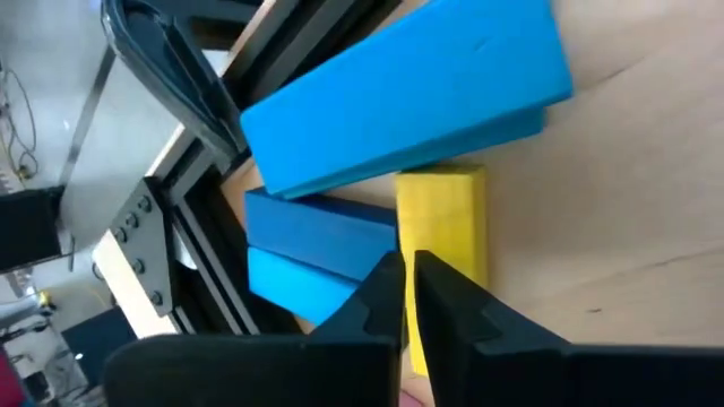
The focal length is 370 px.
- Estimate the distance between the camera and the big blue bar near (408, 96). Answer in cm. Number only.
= 8.5
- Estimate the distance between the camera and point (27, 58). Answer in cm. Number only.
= 214.4
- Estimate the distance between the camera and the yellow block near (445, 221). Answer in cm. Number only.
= 10.6
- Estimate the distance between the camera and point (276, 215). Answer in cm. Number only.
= 14.3
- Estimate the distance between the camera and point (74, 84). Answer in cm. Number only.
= 194.8
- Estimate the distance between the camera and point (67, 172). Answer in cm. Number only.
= 232.6
